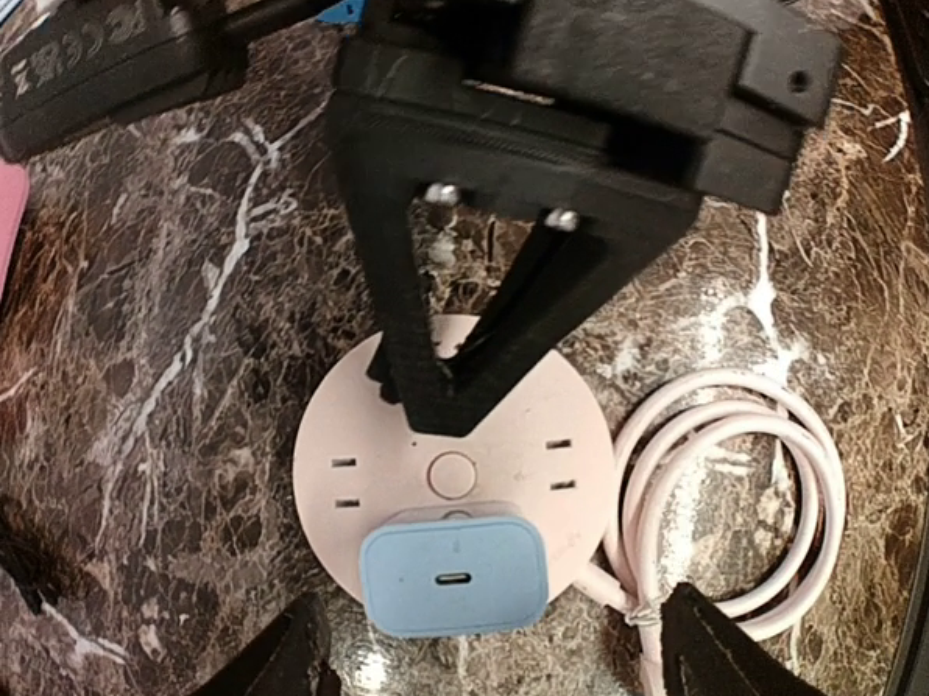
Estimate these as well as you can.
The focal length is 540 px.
sideways offset of the light blue plug located at (445, 578) from fingertips = left: 1 centimeter
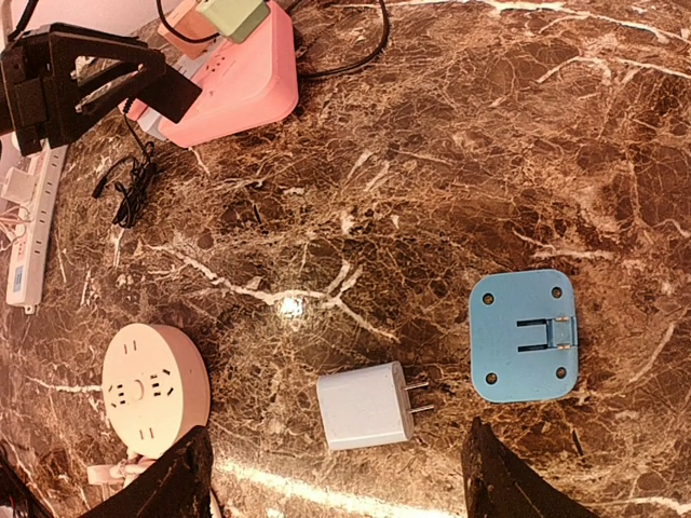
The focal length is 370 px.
sideways offset of the green charger from fingertips = left: 8 centimeters
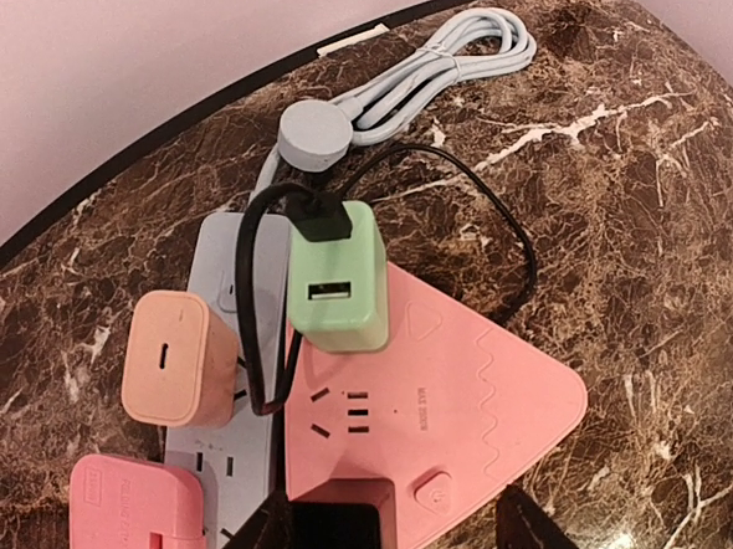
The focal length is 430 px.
sideways offset of the black plug located at (318, 216) from fingertips = left: 2 centimeters
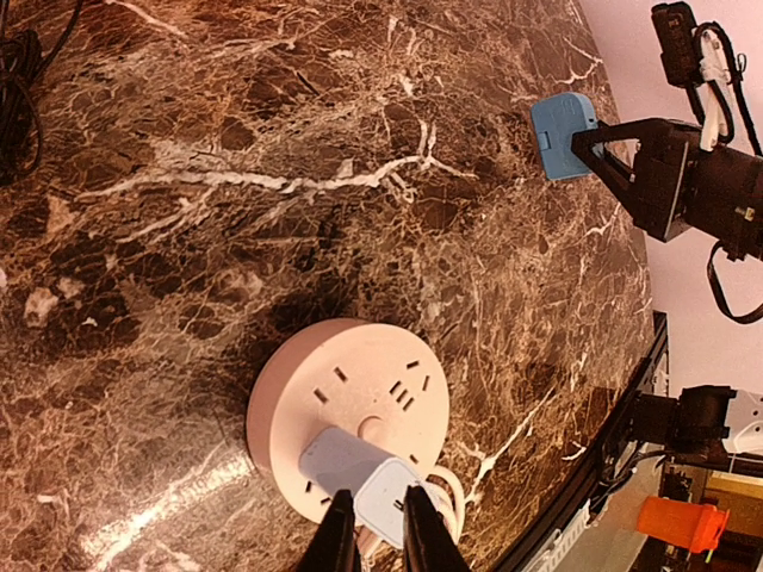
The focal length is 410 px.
sideways offset of the socket located at (355, 375) from fingertips = left: 1 centimeter
